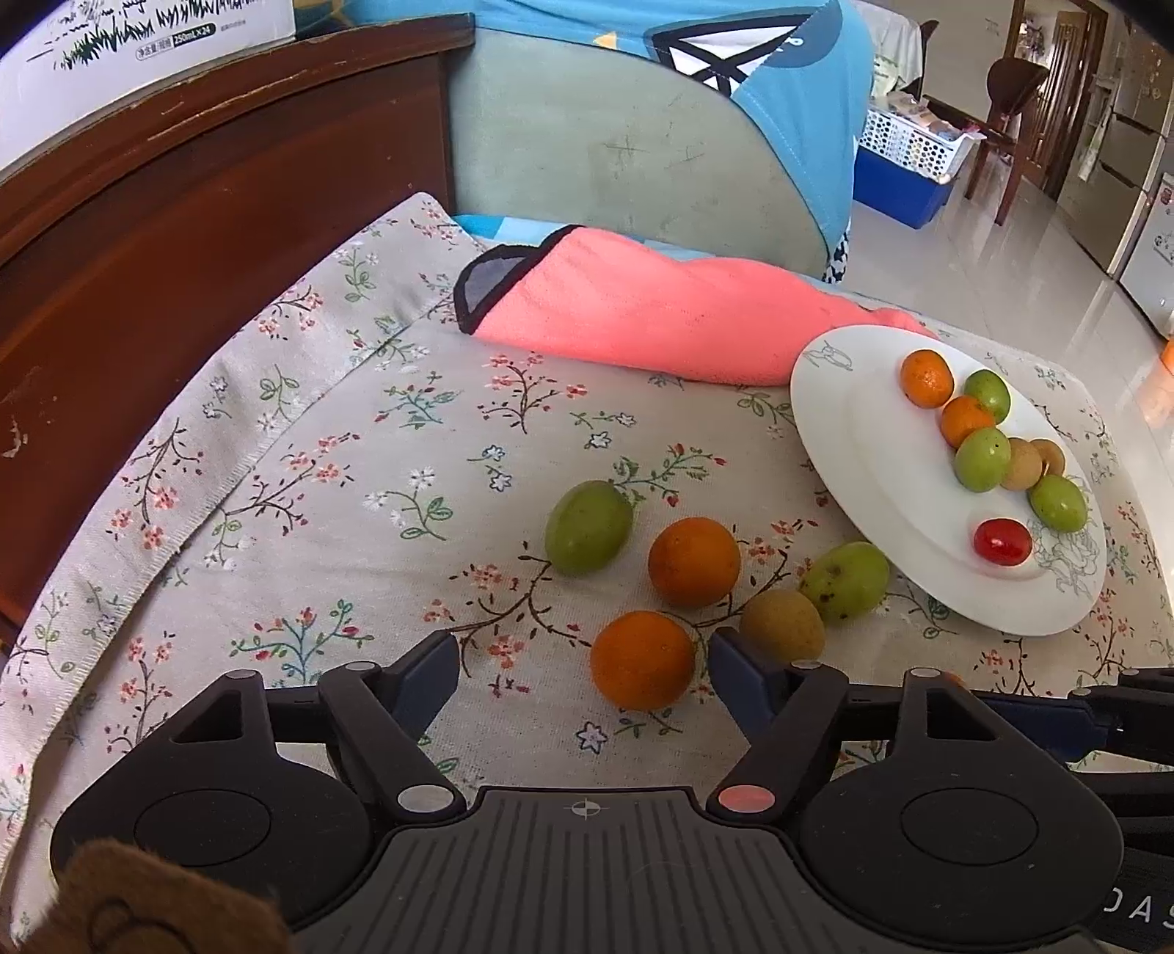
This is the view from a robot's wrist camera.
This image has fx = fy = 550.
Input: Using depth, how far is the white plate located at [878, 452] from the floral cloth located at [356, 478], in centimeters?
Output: Around 24.0 centimeters.
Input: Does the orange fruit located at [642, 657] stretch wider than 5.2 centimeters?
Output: No
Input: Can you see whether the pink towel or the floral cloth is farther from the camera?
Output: The pink towel is deeper.
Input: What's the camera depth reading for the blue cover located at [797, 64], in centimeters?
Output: 25.4 centimeters, roughly.
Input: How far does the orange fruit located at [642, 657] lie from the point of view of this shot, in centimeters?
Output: About 15.5 centimeters from the camera.
